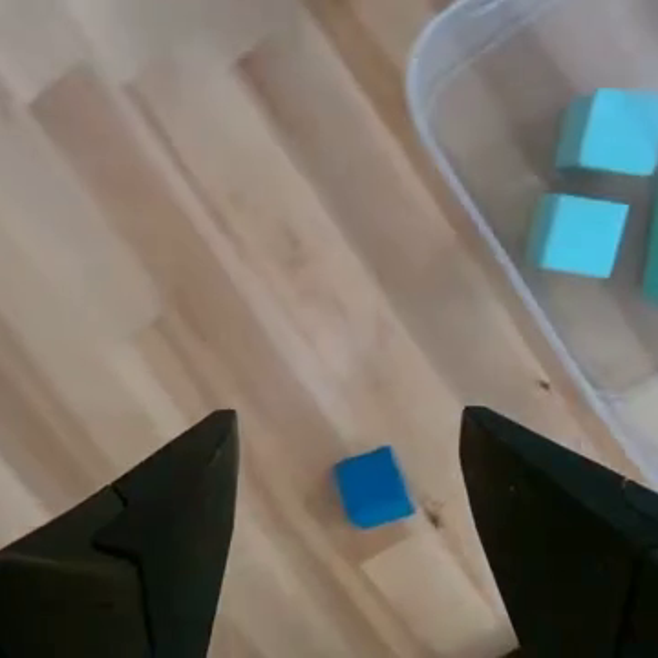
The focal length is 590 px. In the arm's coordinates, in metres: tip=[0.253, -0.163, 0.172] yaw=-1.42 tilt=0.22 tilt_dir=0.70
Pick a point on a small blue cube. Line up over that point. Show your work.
Small blue cube: pixel (371, 487)
Spot straight below the gripper: (365, 303)
Offset right in the picture ≈ 0.005 m
Offset up in the picture ≈ -0.091 m
Picture right, in the arm's axes = (cos(yaw), sin(yaw)) = (cos(-1.42), sin(-1.42)) = (0.150, -0.989)
Picture up, in the arm's axes = (-sin(yaw), cos(yaw)) = (0.989, 0.150)
Move = offset right · picture right + offset up · picture up = 0.005 · (0.150, -0.989) + (-0.091) · (0.989, 0.150) = (-0.089, -0.019) m
Goal = tip + move = (0.253, -0.163) + (-0.089, -0.019) = (0.164, -0.182) m
Length of the move = √((-0.089)² + (-0.019)²) = 0.091 m
Lined up before moving (within 0.02 m)? 0.091 ≥ 0.02, so no
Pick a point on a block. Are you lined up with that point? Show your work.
Block: pixel (615, 119)
Spot straight below the gripper: (365, 303)
Offset right in the picture ≈ 0.096 m
Offset up in the picture ≈ 0.080 m
Picture right, in the arm's axes = (cos(yaw), sin(yaw)) = (cos(-1.42), sin(-1.42)) = (0.150, -0.989)
Picture up, in the arm's axes = (-sin(yaw), cos(yaw)) = (0.989, 0.150)
Move = offset right · picture right + offset up · picture up = 0.096 · (0.150, -0.989) + 0.080 · (0.989, 0.150) = (0.094, -0.083) m
Goal = tip + move = (0.253, -0.163) + (0.094, -0.083) = (0.347, -0.246) m
Length of the move = √(0.094² + (-0.083)²) = 0.125 m
Lined up (within 0.02 m)? 0.125 ≥ 0.02, so no
